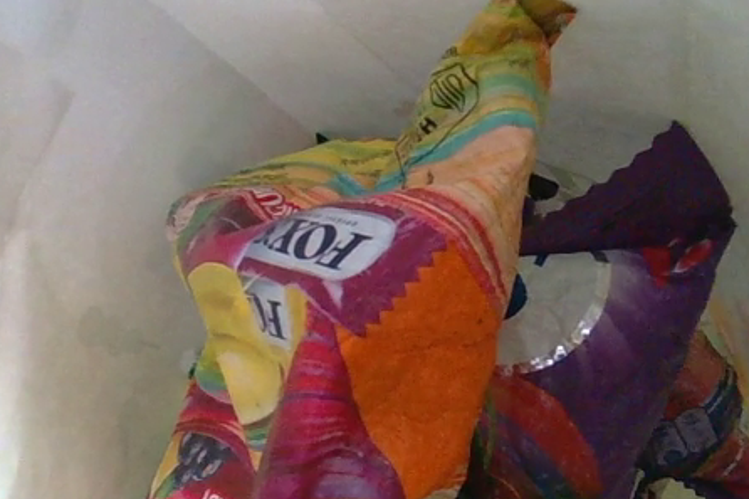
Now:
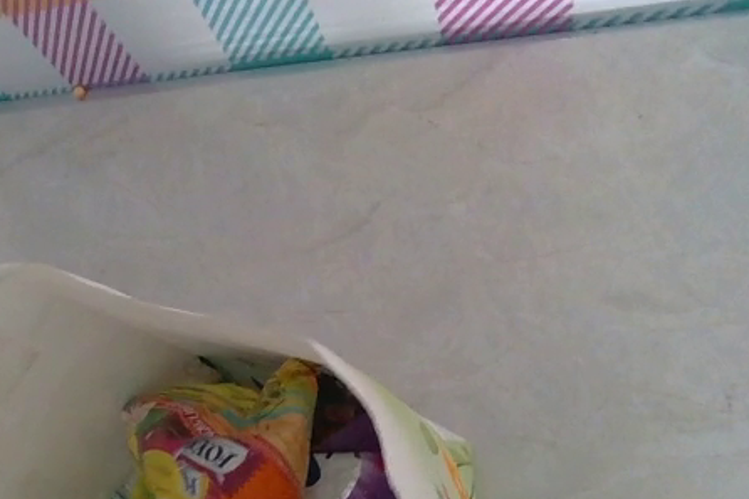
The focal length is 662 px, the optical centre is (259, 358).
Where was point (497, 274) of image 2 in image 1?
out of view
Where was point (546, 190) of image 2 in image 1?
out of view
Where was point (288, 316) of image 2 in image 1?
out of view
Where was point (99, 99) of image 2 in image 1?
out of view
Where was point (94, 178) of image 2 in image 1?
out of view
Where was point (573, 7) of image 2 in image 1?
out of view
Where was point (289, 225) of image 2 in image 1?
out of view
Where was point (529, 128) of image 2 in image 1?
out of view
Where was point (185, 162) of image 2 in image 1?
out of view
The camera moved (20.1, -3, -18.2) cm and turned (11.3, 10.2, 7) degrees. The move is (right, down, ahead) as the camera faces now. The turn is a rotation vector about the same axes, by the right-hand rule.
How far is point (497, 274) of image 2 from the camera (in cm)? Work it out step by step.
Same point in image 1: out of view, so can't triangulate
Depth ≈ 40.6 cm
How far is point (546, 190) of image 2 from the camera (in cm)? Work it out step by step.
Same point in image 1: out of view, so can't triangulate
Depth ≈ 40.8 cm
